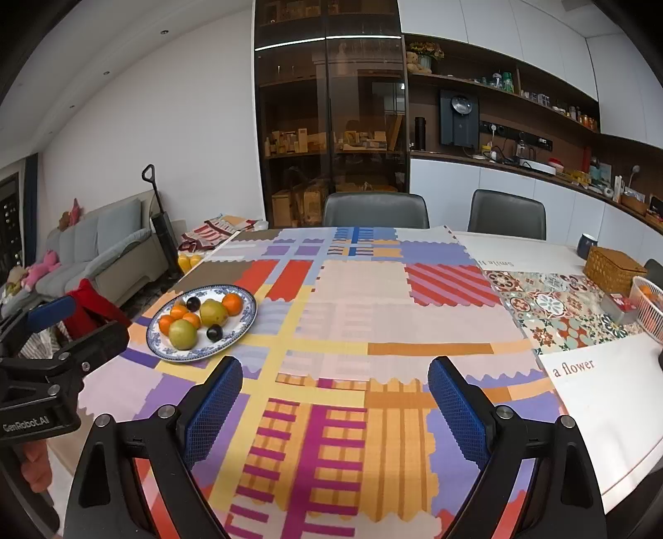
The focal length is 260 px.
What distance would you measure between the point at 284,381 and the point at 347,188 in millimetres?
1287

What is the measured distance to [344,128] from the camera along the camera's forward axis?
4.048ft

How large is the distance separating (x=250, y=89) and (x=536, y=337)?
198.2 centimetres

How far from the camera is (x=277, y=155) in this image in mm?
1315

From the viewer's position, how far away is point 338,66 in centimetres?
100.4

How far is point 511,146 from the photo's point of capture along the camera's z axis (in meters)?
1.27

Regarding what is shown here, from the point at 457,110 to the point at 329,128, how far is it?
82.2cm

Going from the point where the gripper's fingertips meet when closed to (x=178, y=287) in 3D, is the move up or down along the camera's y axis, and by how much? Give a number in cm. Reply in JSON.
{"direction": "up", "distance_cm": 3.2}

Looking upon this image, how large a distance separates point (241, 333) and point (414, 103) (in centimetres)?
167.0

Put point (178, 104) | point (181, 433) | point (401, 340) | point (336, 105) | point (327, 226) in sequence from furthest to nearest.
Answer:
point (178, 104) → point (336, 105) → point (327, 226) → point (401, 340) → point (181, 433)

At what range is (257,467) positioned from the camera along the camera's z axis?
203mm

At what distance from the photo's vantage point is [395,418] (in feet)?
0.83

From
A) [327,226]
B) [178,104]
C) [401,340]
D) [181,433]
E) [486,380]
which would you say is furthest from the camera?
[178,104]

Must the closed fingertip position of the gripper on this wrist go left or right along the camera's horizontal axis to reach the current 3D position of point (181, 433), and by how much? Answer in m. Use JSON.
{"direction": "left", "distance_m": 0.049}

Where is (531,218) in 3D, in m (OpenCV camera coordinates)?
(0.816, -0.281, 0.806)

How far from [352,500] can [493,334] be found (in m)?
0.32

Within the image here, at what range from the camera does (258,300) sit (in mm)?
471

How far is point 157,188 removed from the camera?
5.639 ft

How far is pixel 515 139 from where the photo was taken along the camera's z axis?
1.23 m

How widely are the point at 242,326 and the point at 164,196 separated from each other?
2.09 metres

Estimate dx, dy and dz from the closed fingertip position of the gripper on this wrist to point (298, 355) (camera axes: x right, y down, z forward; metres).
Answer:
(-0.053, 0.061, 0.216)

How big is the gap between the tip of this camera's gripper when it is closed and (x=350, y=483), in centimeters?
16.3

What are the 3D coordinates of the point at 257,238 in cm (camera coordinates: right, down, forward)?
(-25.1, -15.2, 78.4)

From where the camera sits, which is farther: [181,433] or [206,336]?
[206,336]

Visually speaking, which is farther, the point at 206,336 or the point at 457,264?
the point at 457,264

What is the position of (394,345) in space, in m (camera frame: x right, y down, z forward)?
(0.084, 0.086, 0.353)

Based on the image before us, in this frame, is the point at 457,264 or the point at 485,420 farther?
the point at 457,264
